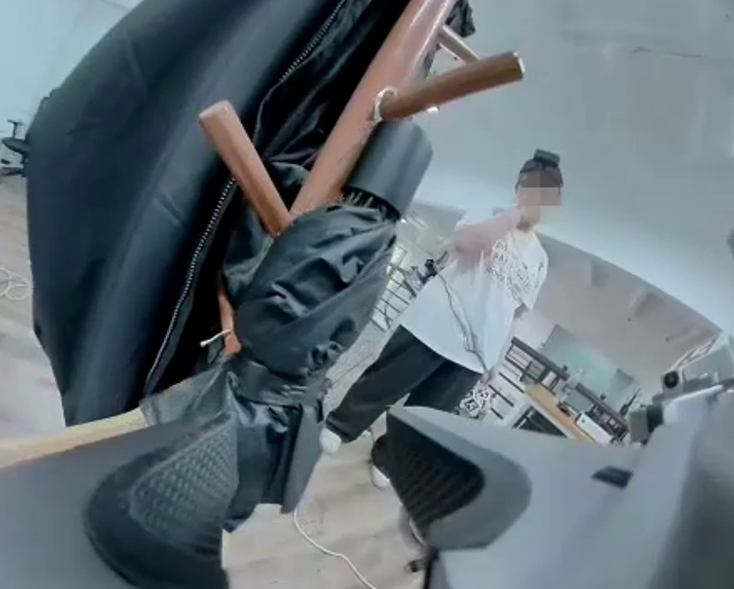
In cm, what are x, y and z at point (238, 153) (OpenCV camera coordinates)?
(-6.3, -7.4, 10.8)

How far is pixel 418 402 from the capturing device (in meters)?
1.102

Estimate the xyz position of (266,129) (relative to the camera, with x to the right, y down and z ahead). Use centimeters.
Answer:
(-6.7, -12.0, 15.2)

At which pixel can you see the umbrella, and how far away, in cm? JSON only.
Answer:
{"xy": [306, 307], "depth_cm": 11.7}

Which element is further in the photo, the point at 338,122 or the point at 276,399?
the point at 338,122

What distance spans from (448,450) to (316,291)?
0.276 ft

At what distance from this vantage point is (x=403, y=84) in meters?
0.143

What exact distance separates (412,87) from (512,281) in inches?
38.15

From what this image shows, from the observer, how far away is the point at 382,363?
44.55 inches

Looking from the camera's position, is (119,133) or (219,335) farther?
(219,335)

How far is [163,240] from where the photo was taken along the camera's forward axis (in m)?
0.135

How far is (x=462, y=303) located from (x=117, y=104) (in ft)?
3.405

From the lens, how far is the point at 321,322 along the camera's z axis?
0.392 ft

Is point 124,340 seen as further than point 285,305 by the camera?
Yes

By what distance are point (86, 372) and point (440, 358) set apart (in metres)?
1.041

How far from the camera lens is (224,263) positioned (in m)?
0.187

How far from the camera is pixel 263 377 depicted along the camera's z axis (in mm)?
117

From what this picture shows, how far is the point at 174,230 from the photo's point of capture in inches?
5.46
